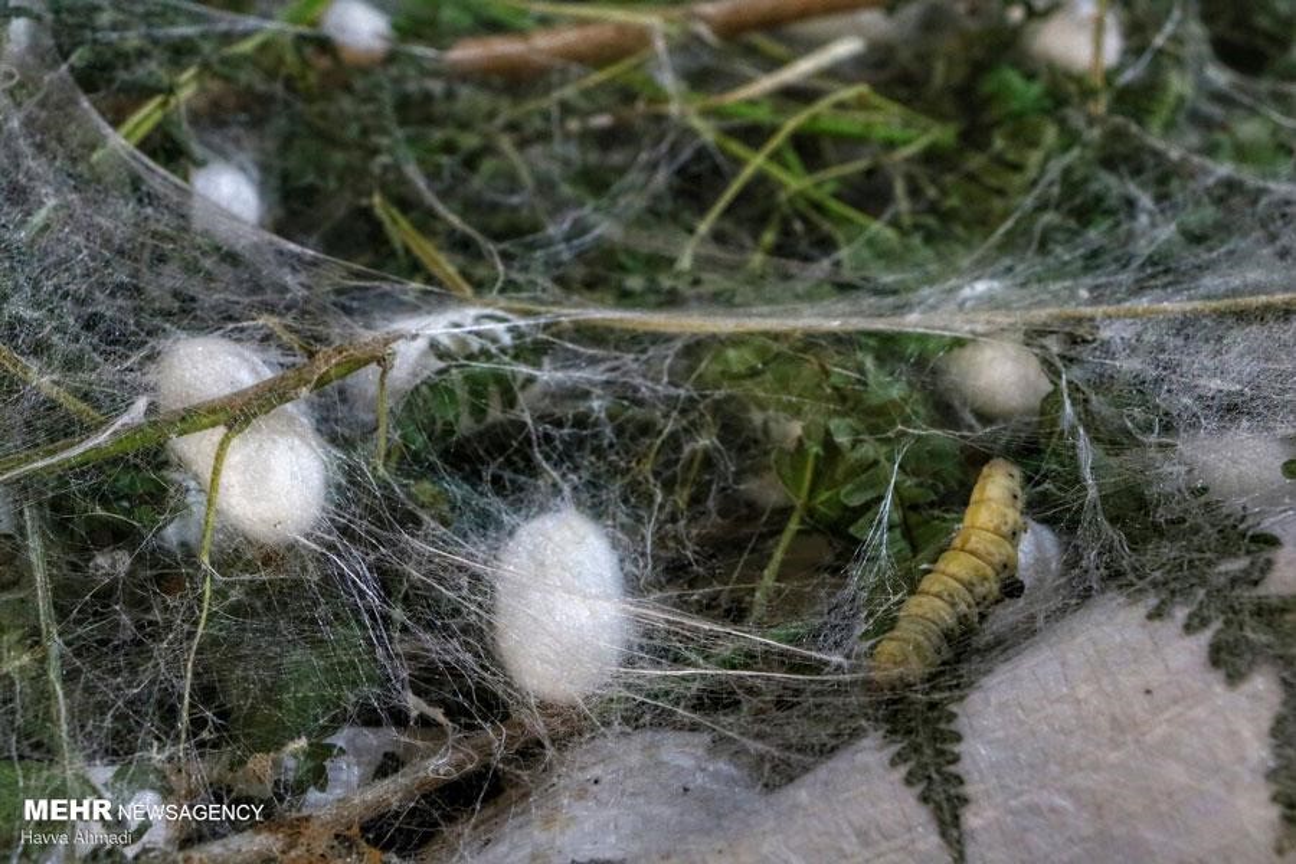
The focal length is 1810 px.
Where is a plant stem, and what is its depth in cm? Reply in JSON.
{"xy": [206, 576], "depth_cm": 30.4}
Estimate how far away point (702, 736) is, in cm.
30.2
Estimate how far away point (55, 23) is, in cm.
38.1
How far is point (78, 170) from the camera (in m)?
0.365
